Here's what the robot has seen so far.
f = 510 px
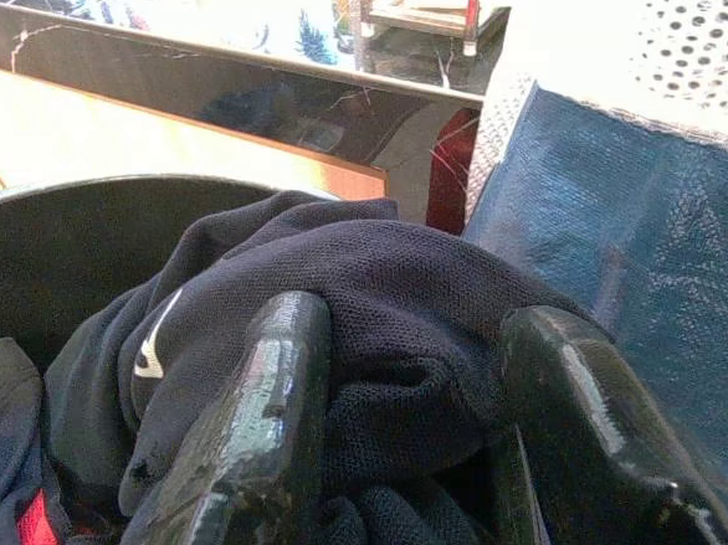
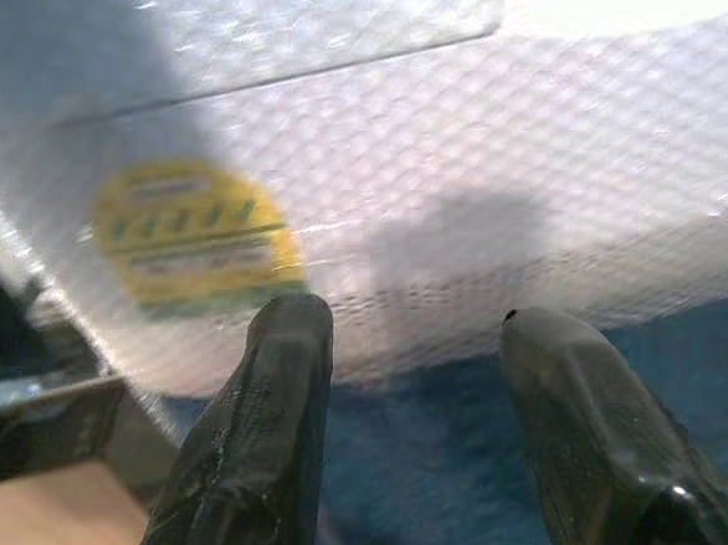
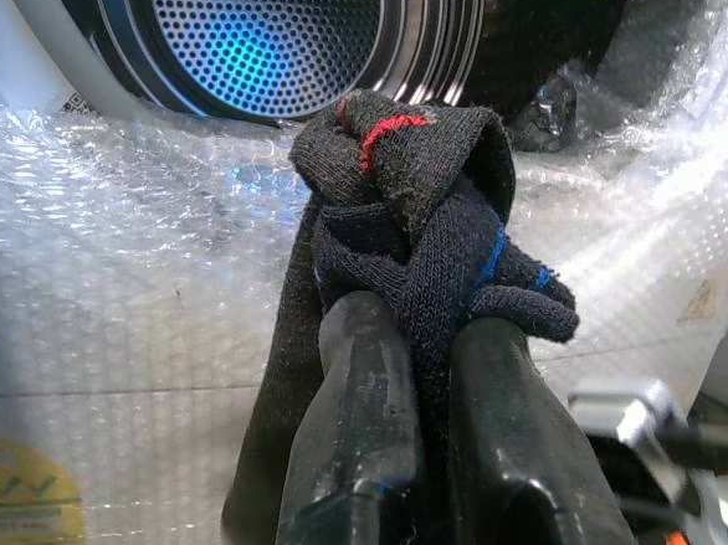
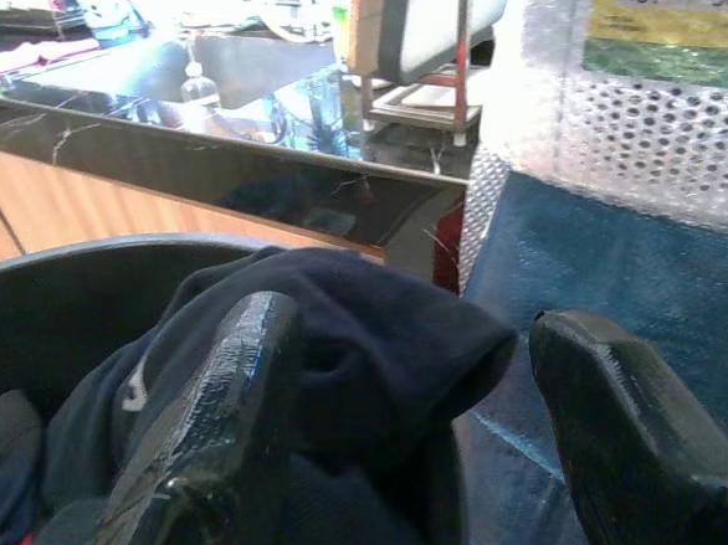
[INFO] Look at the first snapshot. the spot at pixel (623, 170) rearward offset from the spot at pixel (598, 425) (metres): 0.20
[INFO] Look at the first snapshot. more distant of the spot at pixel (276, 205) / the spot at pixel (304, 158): spot at pixel (304, 158)
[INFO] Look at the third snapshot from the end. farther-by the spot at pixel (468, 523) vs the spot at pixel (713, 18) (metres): 0.17
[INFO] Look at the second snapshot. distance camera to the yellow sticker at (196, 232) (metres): 0.21
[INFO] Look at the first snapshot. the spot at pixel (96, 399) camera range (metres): 0.21
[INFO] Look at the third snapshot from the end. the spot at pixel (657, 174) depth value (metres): 0.21
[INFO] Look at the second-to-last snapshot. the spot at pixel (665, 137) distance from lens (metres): 0.30
